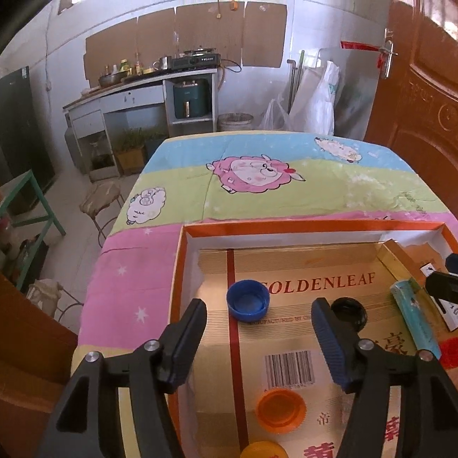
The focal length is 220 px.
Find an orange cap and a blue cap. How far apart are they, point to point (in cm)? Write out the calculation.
Orange cap: at (279, 410), depth ≈ 10.1 cm
Blue cap: at (248, 301), depth ≈ 15.5 cm
Difference across the image ≈ 6.0 cm
Depth difference = 15.5 - 10.1 = 5.4 cm
Total distance = √(difference across the image² + depth difference²) = √(6.0² + 5.4²) = 8.1 cm
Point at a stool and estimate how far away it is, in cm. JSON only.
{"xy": [100, 201], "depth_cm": 82.8}
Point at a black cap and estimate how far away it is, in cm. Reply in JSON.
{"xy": [348, 311], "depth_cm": 14.5}
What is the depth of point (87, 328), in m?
0.13
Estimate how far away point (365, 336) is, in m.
0.14
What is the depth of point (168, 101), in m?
1.12
